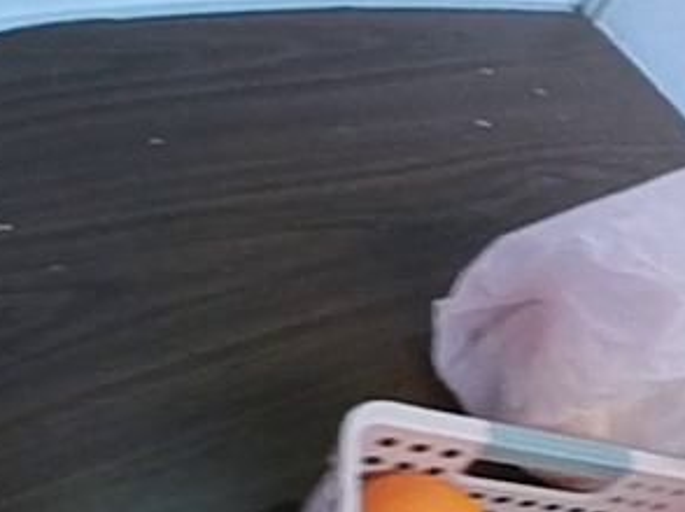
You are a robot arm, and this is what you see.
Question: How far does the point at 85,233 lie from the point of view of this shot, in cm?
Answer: roughly 41.5 cm

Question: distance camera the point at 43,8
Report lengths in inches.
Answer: roughly 21.0 in

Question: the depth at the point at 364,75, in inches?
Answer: roughly 24.4 in

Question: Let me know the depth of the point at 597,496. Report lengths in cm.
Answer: roughly 35.8 cm

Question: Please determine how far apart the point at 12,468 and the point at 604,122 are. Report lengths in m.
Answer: roughly 0.616 m

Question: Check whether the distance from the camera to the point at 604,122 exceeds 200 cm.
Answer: no

